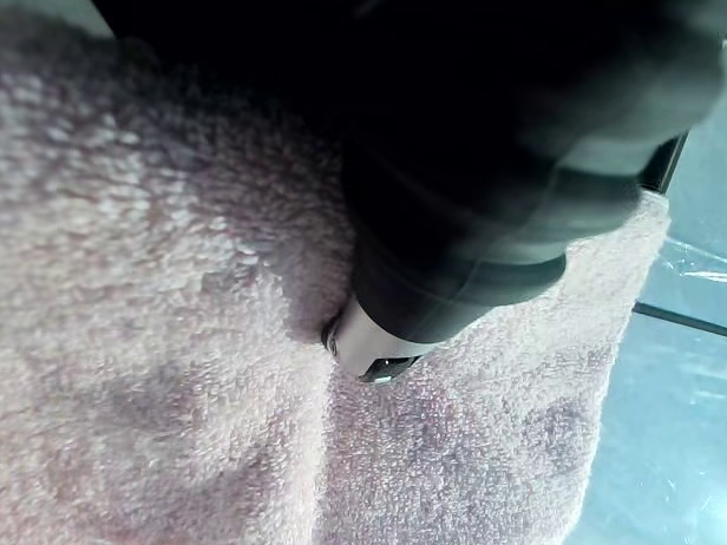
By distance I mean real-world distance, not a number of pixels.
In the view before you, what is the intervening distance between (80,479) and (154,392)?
0.034 m

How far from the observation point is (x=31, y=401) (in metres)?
0.093

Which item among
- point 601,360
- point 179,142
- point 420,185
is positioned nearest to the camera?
point 420,185

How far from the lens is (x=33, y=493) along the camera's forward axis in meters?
0.096

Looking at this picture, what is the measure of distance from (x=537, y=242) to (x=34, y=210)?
0.103 m

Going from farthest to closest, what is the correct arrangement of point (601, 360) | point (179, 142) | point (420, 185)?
point (601, 360) > point (179, 142) > point (420, 185)

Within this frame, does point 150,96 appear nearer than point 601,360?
Yes

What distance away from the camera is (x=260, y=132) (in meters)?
0.086

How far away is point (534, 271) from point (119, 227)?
0.302 ft

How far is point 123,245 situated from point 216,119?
1.44 inches

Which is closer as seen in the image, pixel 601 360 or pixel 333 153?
pixel 333 153

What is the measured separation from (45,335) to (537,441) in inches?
6.57

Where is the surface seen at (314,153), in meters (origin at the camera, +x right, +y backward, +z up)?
(-0.012, -0.091, 0.029)

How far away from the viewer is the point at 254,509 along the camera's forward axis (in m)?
0.105

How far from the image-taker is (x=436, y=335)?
0.078 meters

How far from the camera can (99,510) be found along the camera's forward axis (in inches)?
3.93

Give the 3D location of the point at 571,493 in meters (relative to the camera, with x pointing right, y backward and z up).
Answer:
(0.091, -0.152, -0.097)

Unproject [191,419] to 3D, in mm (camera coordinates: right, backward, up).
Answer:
(-46, -96, -40)

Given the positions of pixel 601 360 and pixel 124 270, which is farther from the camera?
pixel 601 360

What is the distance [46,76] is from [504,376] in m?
0.151

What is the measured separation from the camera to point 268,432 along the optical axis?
0.103 meters

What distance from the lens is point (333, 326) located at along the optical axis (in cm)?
9.7

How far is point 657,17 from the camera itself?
0.035 m
